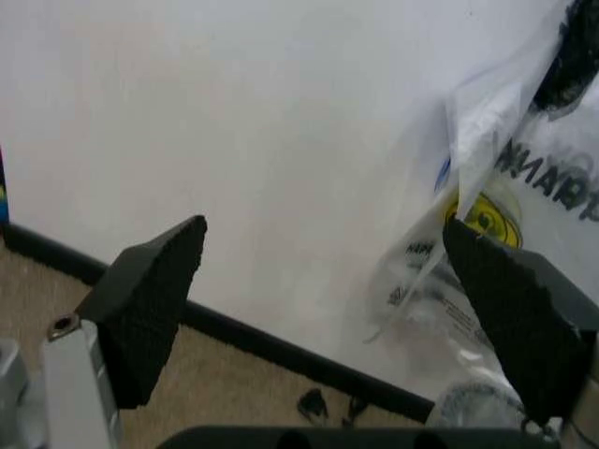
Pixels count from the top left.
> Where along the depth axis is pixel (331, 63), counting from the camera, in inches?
I'd say 16.5 inches.
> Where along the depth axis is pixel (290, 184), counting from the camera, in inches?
I'd say 19.2 inches.
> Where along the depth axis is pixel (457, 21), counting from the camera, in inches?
I'd say 15.3 inches.
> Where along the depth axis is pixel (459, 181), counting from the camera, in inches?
I'd say 13.8 inches.
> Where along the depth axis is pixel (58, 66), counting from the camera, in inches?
I'd say 17.9 inches.
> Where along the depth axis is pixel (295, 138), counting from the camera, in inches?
I'd say 18.2 inches.
